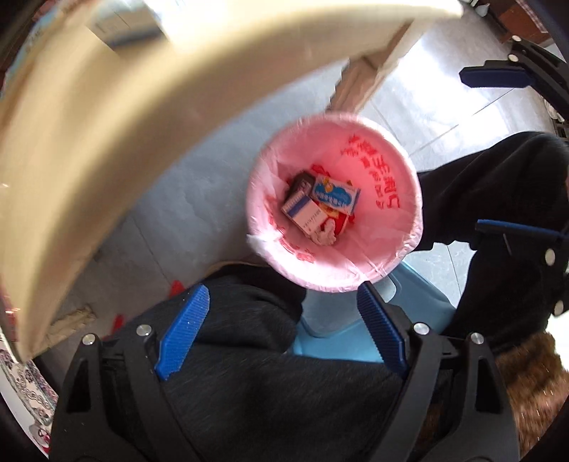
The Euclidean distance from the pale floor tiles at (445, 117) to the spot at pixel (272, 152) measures 27.4 inches.
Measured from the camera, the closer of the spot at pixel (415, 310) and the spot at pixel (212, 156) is the spot at pixel (415, 310).
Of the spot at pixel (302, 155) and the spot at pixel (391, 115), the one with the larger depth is the spot at pixel (391, 115).
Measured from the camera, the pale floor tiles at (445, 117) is 21.3 inches away.
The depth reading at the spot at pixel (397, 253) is 11.6 inches.
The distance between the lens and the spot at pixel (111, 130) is 3.6 inches.
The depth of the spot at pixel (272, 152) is 11.2 inches.
